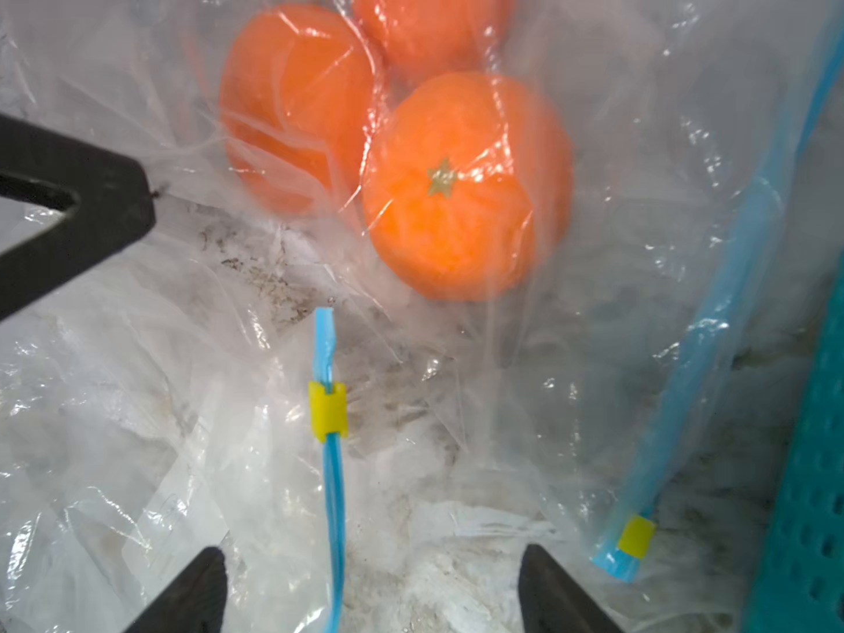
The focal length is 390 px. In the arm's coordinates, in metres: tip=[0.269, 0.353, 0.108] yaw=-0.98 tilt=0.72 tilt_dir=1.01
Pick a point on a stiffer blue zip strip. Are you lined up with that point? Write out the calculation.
Stiffer blue zip strip: at (715, 313)
Spot straight below the gripper: (439, 500)
Offset right in the image ≈ 0.112 m
Offset up in the image ≈ 0.073 m
Image right, in the arm's axes = (cos(yaw), sin(yaw)) = (cos(-0.98), sin(-0.98)) = (0.557, -0.830)
Image up, in the arm's axes = (-sin(yaw), cos(yaw)) = (0.830, 0.557)
Move = offset right × image right + offset up × image up = 0.112 × (0.557, -0.830) + 0.073 × (0.830, 0.557) = (0.123, -0.052) m
Goal = tip + move = (0.269, 0.353) + (0.123, -0.052) = (0.392, 0.301) m
Length of the move = √(0.123² + (-0.052)²) = 0.134 m
Lined up (within 0.02 m)? 0.134 ≥ 0.02, so no
